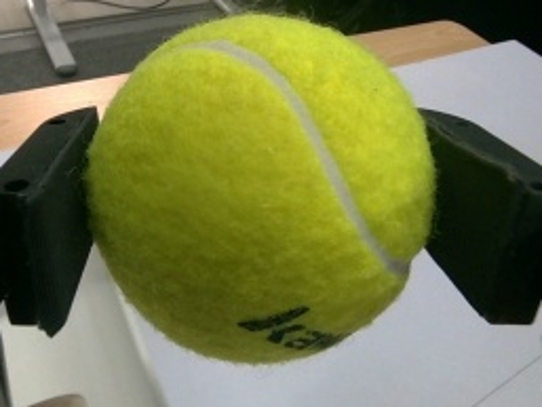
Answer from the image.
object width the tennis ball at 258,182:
0.064 metres
